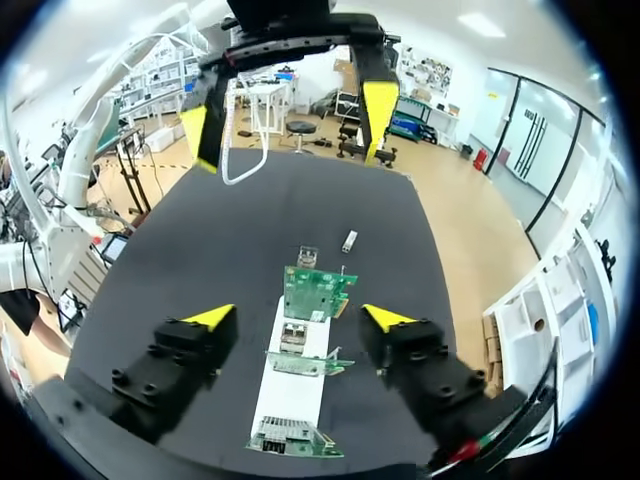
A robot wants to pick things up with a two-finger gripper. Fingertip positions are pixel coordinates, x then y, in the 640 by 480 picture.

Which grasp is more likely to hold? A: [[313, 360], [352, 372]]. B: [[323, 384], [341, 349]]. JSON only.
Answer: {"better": "B", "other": "finger_hits_object"}

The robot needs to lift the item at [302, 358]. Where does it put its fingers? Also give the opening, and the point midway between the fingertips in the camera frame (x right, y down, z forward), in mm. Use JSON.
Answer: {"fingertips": [[295, 381], [319, 339]], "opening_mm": 51, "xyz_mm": [2, 124, 179]}

